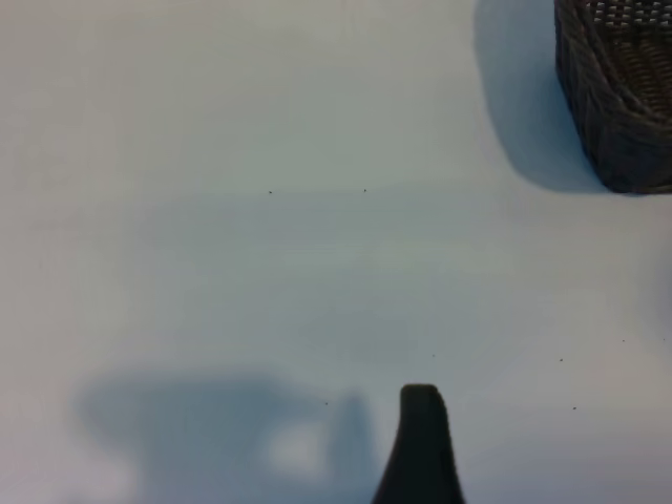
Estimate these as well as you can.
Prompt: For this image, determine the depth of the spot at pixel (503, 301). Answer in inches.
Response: 11.0 inches or so.

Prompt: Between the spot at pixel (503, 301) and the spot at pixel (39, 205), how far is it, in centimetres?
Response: Approximately 26.1 centimetres.

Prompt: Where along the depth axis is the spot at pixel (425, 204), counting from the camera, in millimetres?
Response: The spot at pixel (425, 204) sits about 308 millimetres away.

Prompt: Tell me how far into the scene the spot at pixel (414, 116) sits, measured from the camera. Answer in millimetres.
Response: Depth: 341 millimetres.

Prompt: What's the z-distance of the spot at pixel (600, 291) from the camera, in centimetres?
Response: Roughly 28.1 centimetres.

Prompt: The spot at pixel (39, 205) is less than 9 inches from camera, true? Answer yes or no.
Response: No

